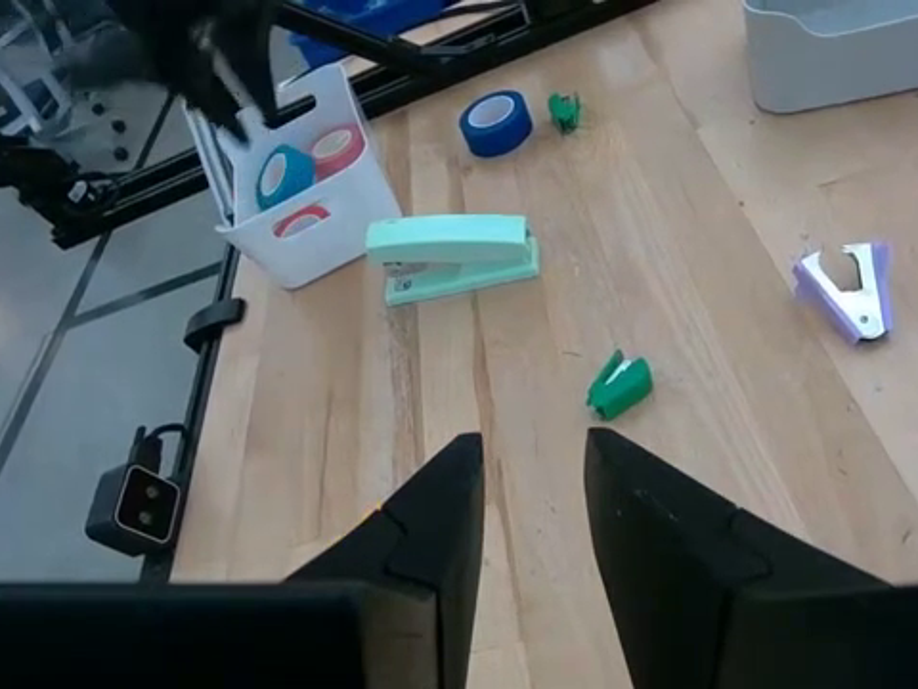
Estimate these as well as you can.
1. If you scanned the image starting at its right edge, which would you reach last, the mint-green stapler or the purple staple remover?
The mint-green stapler.
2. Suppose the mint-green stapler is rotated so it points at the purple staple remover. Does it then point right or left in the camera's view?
Right.
